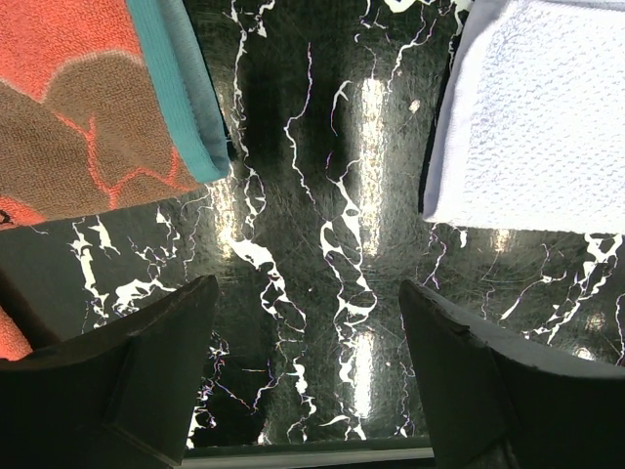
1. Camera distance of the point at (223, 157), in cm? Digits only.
19.1
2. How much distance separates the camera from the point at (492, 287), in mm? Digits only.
248
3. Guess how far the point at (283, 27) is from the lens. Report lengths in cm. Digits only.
17.8
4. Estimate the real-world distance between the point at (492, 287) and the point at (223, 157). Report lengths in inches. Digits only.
7.4
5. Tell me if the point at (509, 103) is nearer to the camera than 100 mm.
no
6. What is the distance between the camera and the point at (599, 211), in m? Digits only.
0.206
